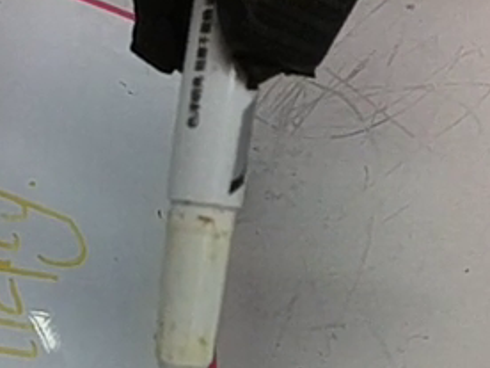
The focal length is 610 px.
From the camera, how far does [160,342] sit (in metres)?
0.076

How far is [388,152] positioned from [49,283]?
22.2 cm

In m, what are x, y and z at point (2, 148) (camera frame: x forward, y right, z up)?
(0.301, -0.127, 0.021)

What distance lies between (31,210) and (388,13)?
0.997 ft

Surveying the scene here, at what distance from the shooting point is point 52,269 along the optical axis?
0.284 meters

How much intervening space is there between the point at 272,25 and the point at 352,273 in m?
0.288

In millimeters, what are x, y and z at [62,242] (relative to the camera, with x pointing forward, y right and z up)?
(295, -92, -29)

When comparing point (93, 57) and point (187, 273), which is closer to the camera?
point (187, 273)

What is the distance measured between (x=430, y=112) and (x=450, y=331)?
0.149m

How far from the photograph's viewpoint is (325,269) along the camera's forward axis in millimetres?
350

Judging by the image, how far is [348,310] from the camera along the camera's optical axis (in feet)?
1.086

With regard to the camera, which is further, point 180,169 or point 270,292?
point 270,292

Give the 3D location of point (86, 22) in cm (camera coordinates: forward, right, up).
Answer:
(38.9, -10.5, 11.0)

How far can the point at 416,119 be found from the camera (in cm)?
38.6

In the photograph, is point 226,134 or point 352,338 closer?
point 226,134

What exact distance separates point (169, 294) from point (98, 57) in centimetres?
33.0

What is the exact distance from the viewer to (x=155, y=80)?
0.401 m

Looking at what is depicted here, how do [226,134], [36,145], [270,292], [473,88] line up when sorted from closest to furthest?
[226,134] → [36,145] → [270,292] → [473,88]

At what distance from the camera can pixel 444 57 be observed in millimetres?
406

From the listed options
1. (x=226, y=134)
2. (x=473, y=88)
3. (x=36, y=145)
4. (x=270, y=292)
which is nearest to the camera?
(x=226, y=134)

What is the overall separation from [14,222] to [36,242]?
0.048 ft

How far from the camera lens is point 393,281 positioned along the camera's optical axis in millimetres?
331

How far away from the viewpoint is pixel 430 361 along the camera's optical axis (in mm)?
299
